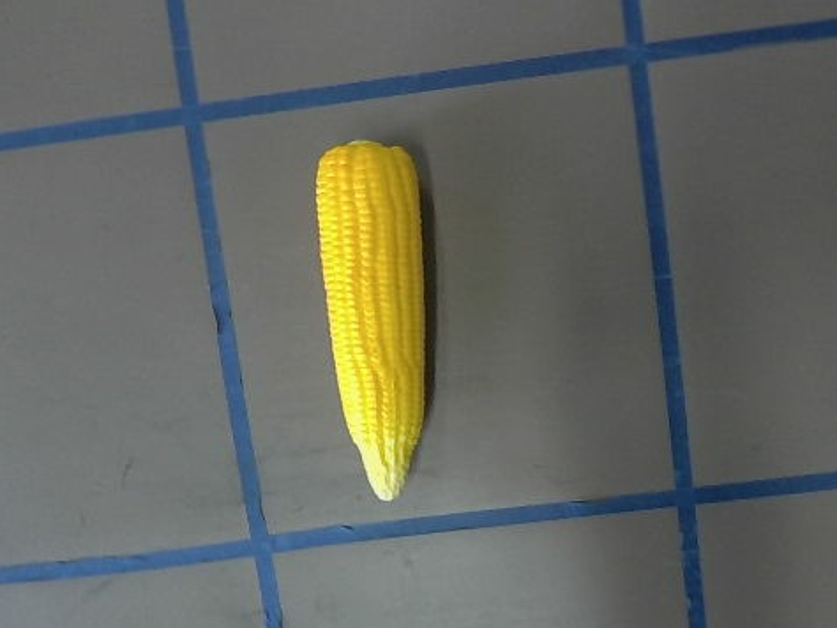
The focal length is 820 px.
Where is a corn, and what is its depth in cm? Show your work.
Pixel: (369, 217)
Endpoints: (363, 141), (390, 498)
Size in pixels = sqrt((390 - 363)^2 + (498 - 141)^2) = 358 px
Actual size ≈ 18.2 cm
Distance = focal length * actual size / size in pixels = 820 * 18.2 / 358 = 41.7 cm
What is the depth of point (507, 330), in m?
0.446
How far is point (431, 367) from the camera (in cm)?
45.0
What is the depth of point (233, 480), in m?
0.459
